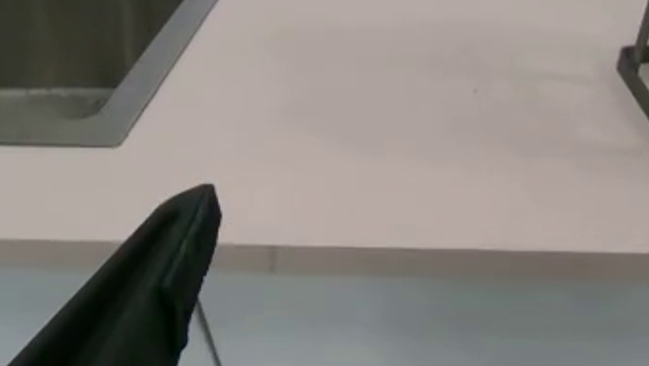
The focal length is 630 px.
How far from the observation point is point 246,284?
0.970 feet

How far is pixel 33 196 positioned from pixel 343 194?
0.471 feet

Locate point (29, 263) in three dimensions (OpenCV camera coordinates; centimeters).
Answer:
(-12.6, 3.6, 28.8)

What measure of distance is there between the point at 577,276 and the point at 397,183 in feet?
0.31

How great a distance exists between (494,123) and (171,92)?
7.27 inches

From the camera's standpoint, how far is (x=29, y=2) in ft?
2.20

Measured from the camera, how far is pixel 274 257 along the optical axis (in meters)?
0.28

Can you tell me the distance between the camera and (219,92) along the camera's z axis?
1.232 feet

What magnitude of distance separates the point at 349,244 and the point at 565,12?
0.27 meters

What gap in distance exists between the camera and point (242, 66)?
1.310ft

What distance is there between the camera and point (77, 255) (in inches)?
11.23

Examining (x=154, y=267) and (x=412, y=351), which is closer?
(x=154, y=267)

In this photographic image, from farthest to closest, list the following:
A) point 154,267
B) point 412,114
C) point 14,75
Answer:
1. point 14,75
2. point 412,114
3. point 154,267

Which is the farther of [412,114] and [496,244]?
[412,114]

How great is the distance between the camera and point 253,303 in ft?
0.99

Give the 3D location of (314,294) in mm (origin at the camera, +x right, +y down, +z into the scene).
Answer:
(-4, 53, 294)

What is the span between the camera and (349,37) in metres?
0.42

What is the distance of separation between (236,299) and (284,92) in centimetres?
12.8

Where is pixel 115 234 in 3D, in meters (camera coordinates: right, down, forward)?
(-0.090, 0.023, 0.286)

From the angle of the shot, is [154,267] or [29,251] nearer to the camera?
[154,267]

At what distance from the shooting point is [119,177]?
1.043ft

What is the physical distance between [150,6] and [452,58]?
1.214ft

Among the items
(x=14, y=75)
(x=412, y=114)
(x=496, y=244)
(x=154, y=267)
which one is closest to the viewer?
(x=154, y=267)
